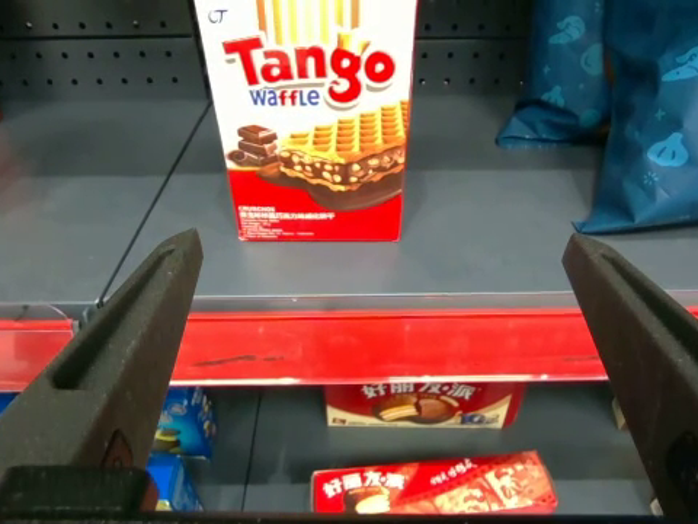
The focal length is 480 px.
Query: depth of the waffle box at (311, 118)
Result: 26.0 cm
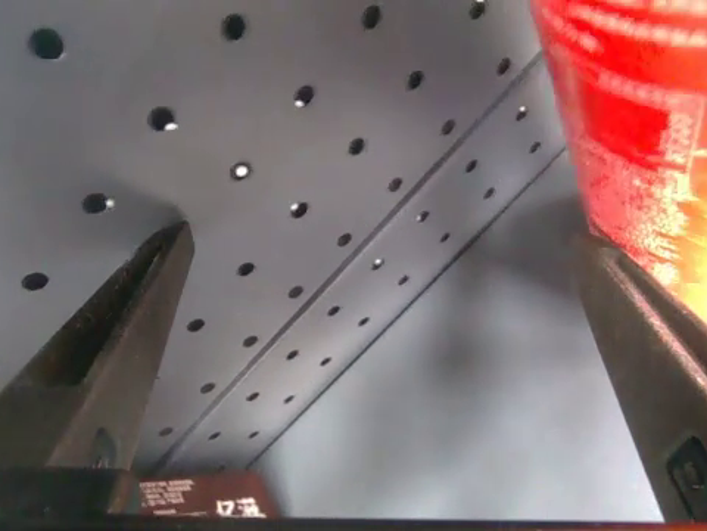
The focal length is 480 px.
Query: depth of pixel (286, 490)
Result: 21.8 cm
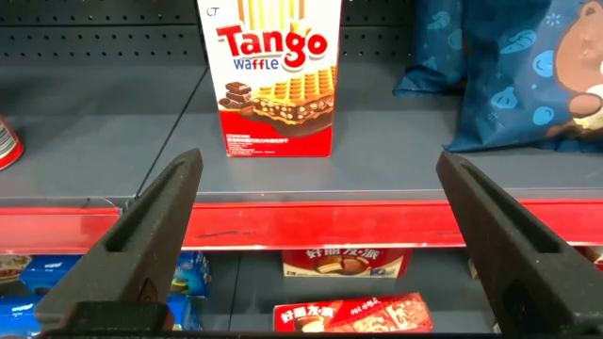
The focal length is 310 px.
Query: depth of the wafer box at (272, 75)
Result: 25.9 cm
